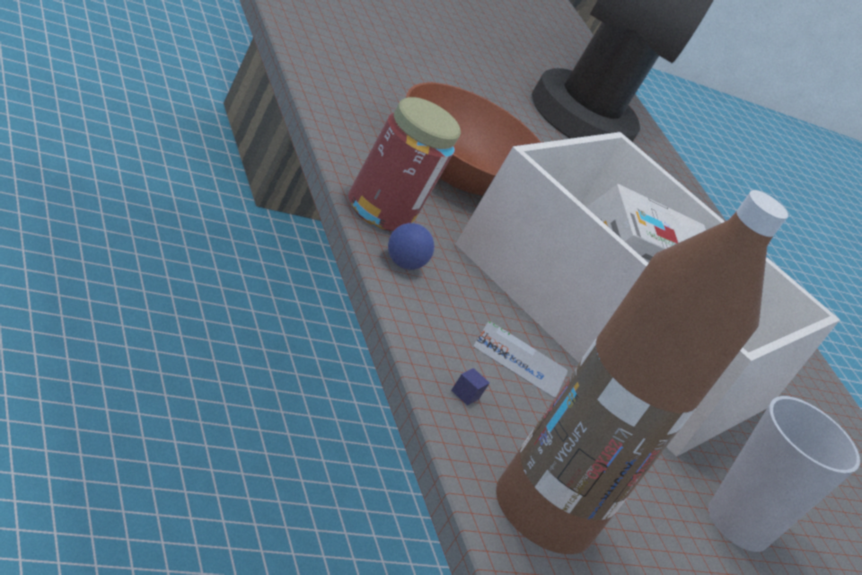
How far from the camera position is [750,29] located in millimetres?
4282

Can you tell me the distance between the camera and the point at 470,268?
4.340ft

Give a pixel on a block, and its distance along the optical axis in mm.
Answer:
[470, 386], 1135 mm

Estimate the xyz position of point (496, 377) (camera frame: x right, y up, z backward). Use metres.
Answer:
(0.058, -0.079, -1.195)

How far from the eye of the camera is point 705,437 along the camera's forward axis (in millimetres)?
1261

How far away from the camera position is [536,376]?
1.224 metres

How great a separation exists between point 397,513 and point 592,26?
99.5 cm

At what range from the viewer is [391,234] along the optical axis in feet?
4.107

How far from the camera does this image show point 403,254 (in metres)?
1.240

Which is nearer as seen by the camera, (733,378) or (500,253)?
(733,378)

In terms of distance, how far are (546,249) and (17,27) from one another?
1.737 metres

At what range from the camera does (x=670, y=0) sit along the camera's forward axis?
5.251ft

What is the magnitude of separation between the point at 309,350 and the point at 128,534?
57.6 centimetres

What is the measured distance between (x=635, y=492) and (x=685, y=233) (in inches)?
11.65

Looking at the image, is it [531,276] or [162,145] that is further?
[162,145]

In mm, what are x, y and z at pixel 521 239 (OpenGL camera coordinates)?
(85, 45, -1297)

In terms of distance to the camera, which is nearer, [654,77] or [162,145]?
[162,145]

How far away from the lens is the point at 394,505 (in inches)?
82.37

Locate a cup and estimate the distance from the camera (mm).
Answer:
(781, 473), 1115 mm
